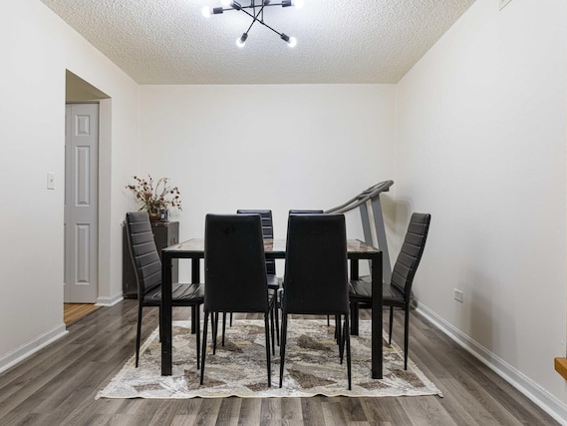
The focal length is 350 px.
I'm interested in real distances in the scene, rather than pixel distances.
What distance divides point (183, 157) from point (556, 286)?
3706 millimetres

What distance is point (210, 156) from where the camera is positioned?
13.9 ft

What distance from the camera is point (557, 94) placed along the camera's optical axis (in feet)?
5.60

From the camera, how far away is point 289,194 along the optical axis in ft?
14.0

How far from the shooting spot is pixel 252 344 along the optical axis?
8.34 ft

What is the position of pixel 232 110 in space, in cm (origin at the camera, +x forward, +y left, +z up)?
(424, 62, 124)

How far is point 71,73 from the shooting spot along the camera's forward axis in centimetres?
286

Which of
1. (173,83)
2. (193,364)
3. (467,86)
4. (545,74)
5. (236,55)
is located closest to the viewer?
(545,74)

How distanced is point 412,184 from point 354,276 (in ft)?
4.96

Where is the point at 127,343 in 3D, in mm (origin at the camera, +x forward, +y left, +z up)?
(2529, 1137, -948)

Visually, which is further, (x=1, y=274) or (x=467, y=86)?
(x=467, y=86)

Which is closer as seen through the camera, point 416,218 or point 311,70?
point 416,218

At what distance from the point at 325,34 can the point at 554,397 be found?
112 inches

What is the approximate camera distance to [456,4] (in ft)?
8.44

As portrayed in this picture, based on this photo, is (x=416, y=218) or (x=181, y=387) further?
(x=416, y=218)

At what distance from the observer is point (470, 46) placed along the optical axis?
258 cm

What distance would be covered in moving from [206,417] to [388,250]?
2.87 meters

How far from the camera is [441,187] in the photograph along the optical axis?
3.05m

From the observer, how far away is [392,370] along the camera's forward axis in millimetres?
2144

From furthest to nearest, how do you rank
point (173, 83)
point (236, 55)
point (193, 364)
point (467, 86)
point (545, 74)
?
1. point (173, 83)
2. point (236, 55)
3. point (467, 86)
4. point (193, 364)
5. point (545, 74)

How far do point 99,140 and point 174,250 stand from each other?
220 cm

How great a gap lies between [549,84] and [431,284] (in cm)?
196

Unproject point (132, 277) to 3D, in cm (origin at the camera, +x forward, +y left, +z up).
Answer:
(377, 164, -70)
